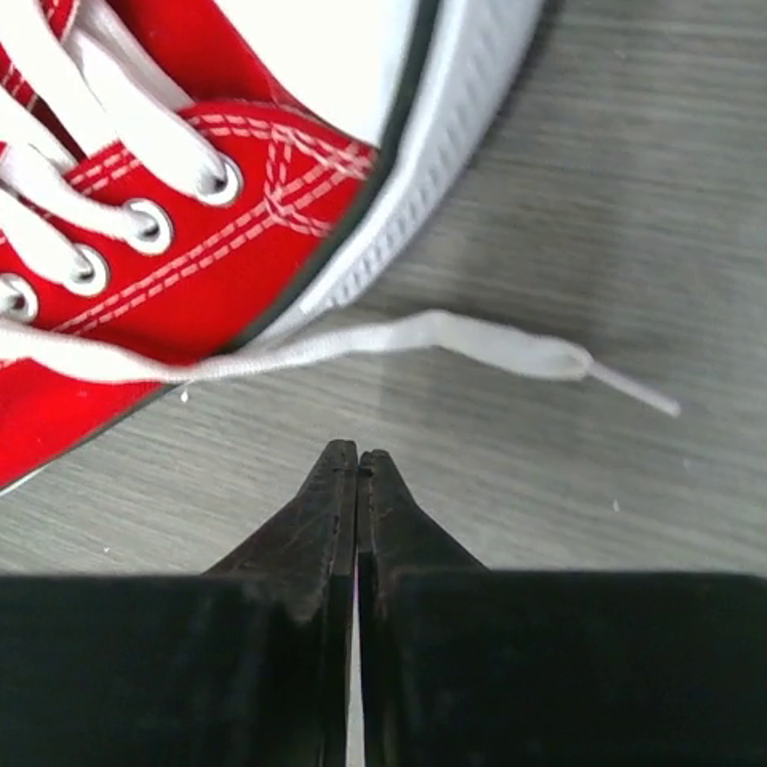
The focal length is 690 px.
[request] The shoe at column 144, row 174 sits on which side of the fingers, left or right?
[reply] left
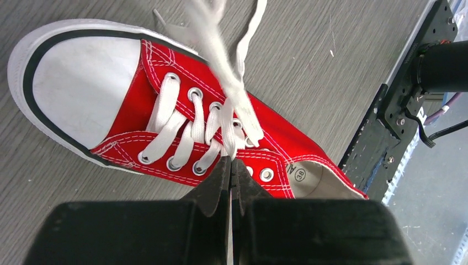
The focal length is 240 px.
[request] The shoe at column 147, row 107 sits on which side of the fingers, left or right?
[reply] left
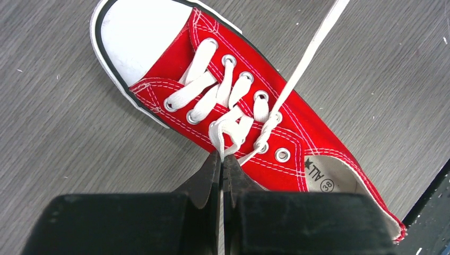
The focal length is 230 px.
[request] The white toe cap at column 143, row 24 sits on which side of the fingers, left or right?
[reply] left
